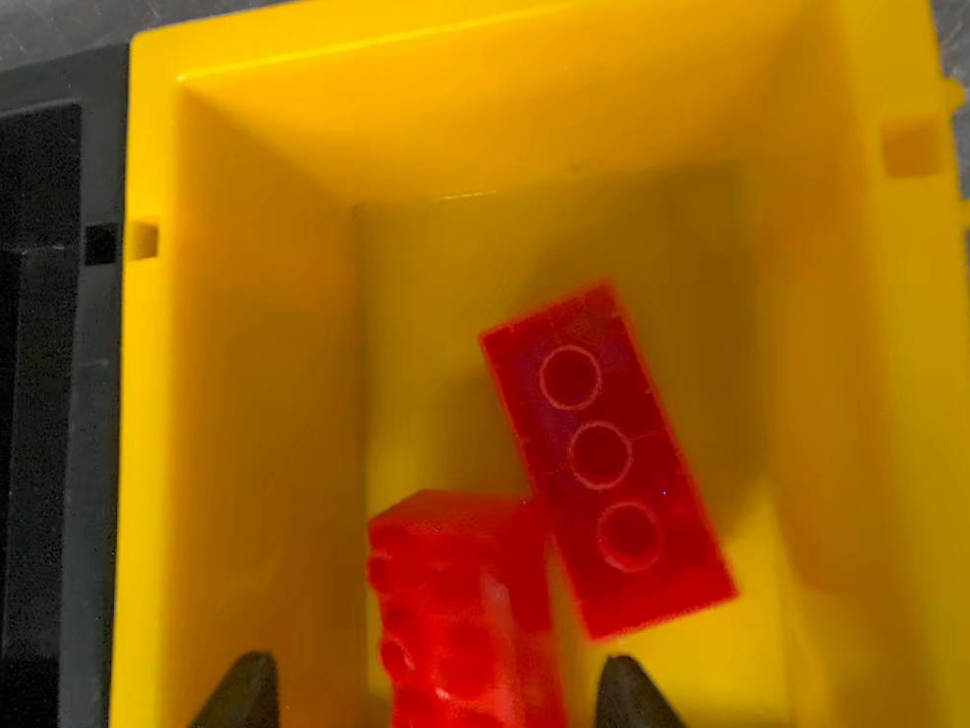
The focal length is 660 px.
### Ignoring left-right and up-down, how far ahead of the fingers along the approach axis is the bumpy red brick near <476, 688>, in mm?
13 millimeters

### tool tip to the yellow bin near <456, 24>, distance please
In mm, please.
90 millimeters

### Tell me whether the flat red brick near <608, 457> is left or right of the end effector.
right

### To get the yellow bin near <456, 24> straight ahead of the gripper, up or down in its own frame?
up

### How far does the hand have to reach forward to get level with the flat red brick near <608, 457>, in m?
0.05 meters

